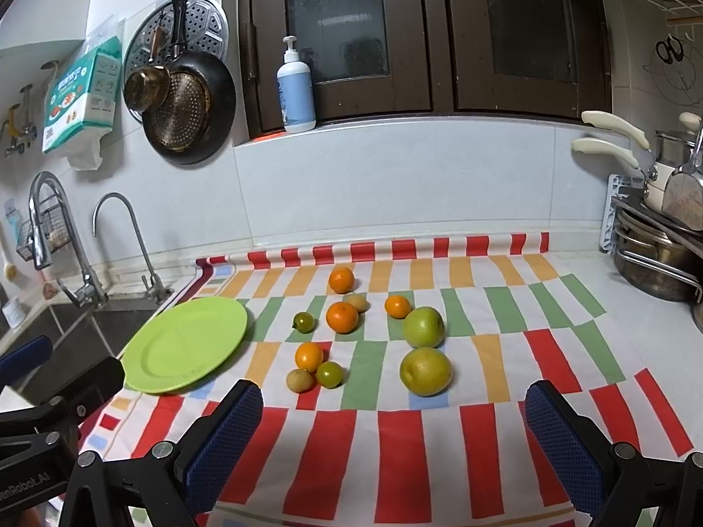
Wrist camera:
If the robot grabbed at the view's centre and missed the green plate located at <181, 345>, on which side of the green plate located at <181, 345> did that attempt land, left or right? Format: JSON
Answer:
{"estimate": "right"}
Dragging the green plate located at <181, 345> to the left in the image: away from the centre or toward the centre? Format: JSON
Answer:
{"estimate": "away from the centre"}
